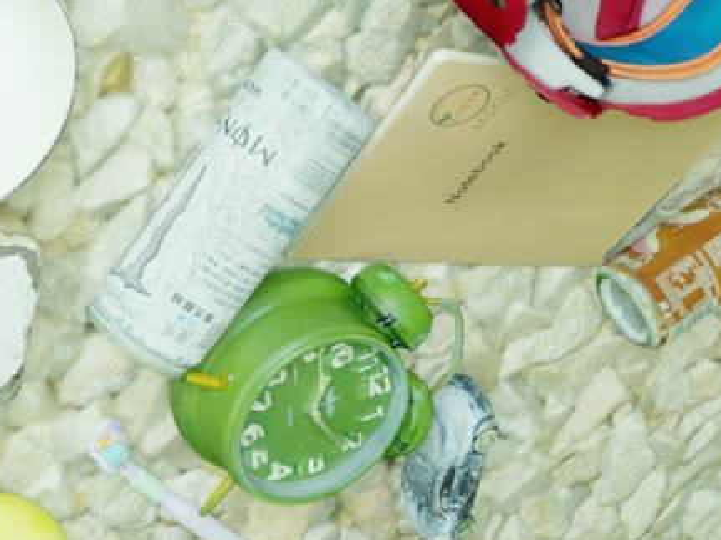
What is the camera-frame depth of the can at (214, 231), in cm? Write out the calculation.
Edge pixels: (326, 81), (130, 356)
Physical size parallel to the image plane: about 15.1 cm
Apparent size = sqrt((326 - 130)^2 + (356 - 81)^2) = 338 px
Focal length: about 1540 px
Distance from the camera = focal length * physical size / apparent size = 1540 * 15.1 / 338 = 68.8 cm
